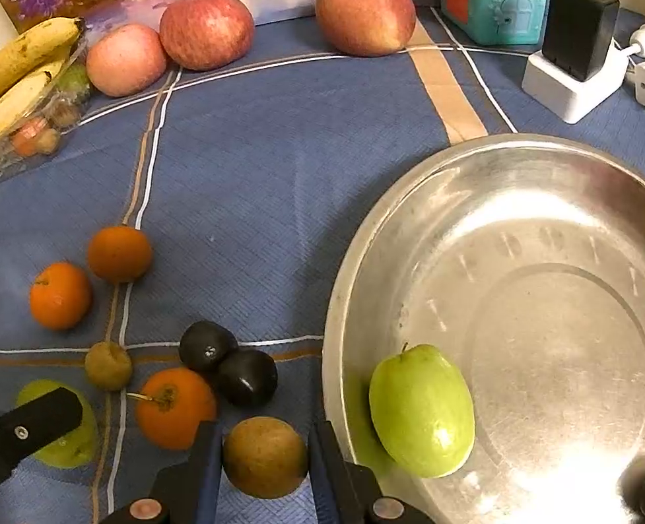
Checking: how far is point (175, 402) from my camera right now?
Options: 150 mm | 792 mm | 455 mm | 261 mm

150 mm

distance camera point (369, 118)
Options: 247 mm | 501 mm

247 mm

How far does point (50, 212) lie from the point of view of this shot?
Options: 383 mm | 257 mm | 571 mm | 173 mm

257 mm

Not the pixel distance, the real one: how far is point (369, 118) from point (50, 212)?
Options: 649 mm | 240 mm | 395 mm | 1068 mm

240 mm

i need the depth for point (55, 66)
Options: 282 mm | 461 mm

282 mm

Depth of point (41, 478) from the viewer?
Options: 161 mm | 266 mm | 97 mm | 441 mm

161 mm

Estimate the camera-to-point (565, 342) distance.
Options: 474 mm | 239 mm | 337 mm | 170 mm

170 mm

